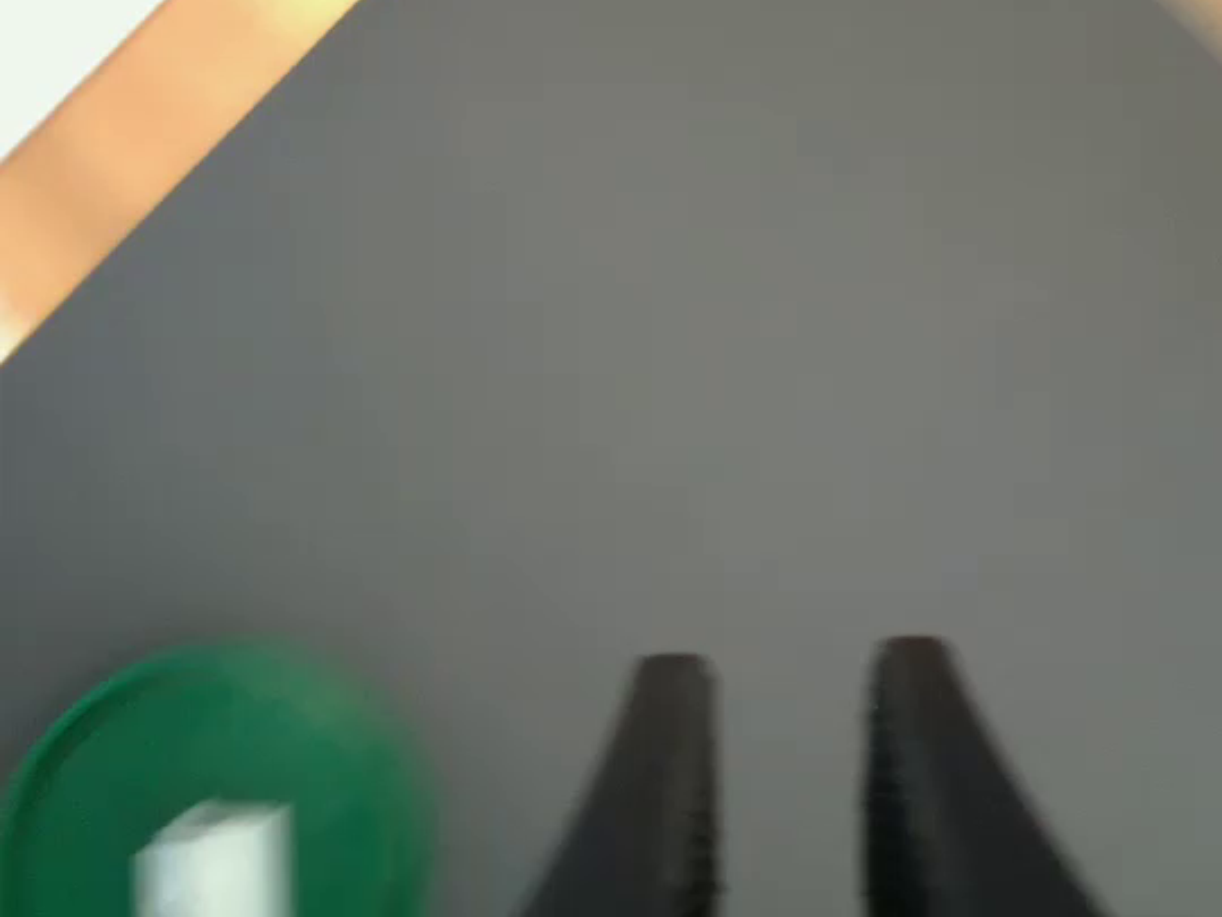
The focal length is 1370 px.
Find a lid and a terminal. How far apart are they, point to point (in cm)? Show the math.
Lid: pixel (125, 746), depth ≈ 28.3 cm
Terminal: pixel (213, 852), depth ≈ 27.0 cm
Difference across the image ≈ 2.8 cm
Depth difference = 28.3 − 27.0 = 1.3 cm
Straight-line distance = √(difference across the image² + depth difference²) = √(2.8² + 1.3²) = 3.1 cm
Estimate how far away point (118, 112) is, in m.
0.298
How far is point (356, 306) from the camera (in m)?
0.299
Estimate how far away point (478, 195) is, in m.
0.304
